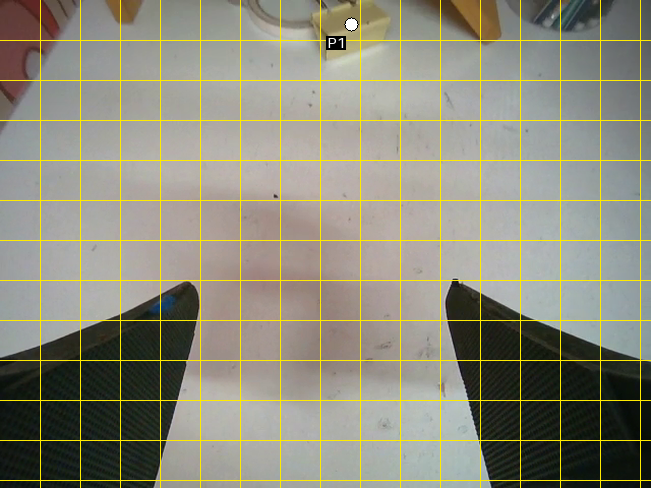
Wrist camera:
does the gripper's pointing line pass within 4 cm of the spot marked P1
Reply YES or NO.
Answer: YES
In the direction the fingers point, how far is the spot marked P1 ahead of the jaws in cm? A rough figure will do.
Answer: 22
